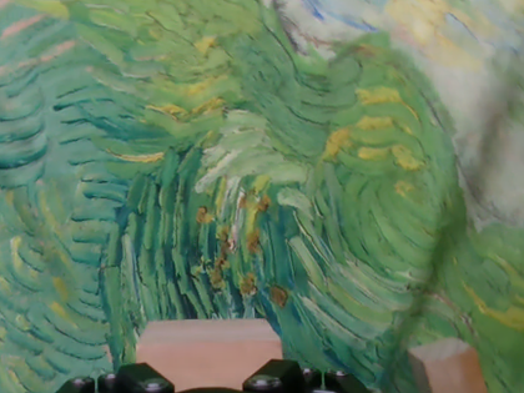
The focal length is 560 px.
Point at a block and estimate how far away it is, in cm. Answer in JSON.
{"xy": [446, 366], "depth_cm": 32.4}
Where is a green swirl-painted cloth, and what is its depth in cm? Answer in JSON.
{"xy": [112, 161], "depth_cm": 35.0}
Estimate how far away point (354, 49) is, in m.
0.352
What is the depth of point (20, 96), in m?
0.348
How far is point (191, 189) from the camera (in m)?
0.351
